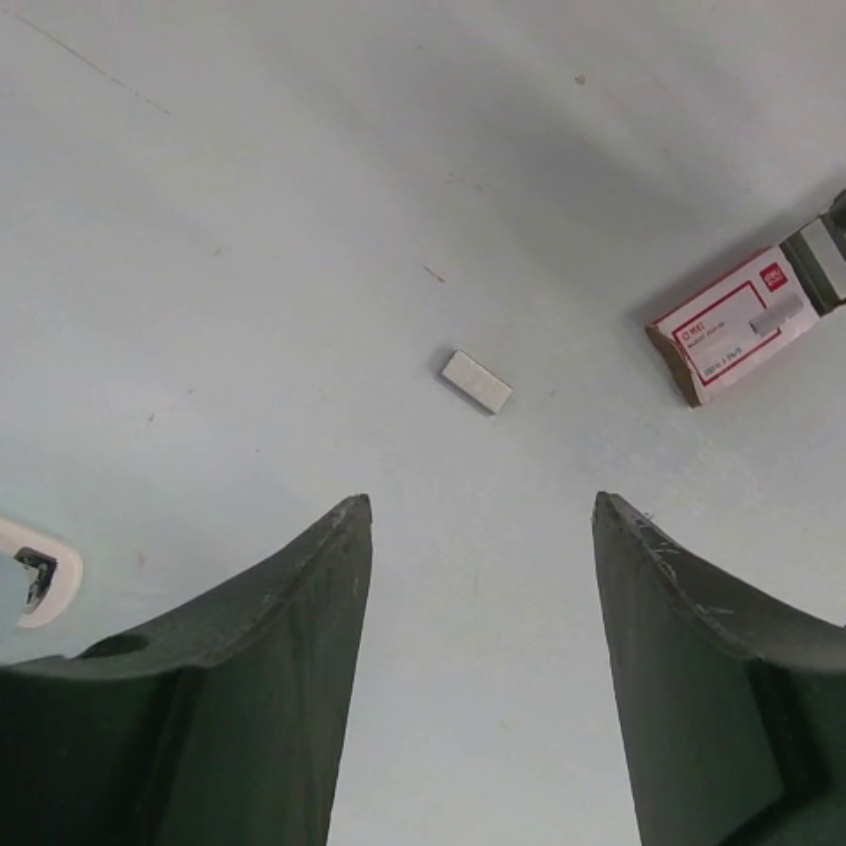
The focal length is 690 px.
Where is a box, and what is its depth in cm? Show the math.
Location: (755, 312)
Edges: (751, 257), (804, 333)
Apparent size = √((804 - 751)² + (333 - 257)²) = 93 px
Actual size ≈ 4.0 cm
Depth = focal length · actual size / apparent size = 690 · 4.0 / 93 = 29.7 cm
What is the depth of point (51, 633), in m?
0.237
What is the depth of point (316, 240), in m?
0.262
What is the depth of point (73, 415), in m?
0.240
